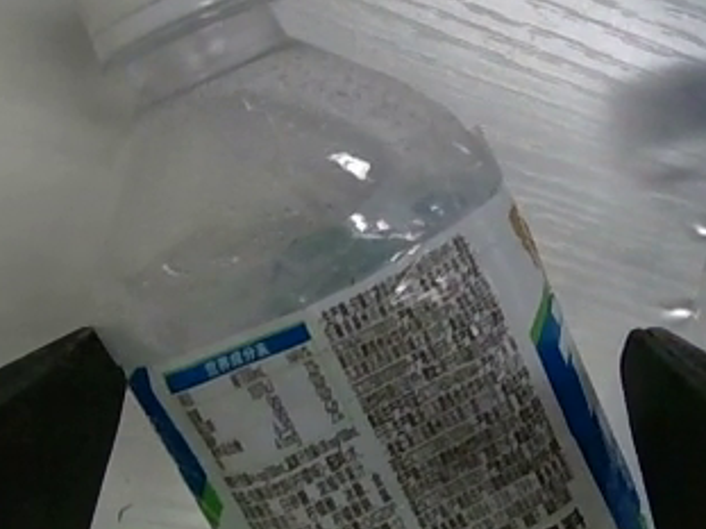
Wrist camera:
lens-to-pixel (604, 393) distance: 19.5 cm
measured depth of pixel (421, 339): 12.3 cm
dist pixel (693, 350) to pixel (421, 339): 4.0 cm
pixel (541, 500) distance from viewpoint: 12.7 cm
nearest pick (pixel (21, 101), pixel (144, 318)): pixel (144, 318)
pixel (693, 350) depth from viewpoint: 12.7 cm
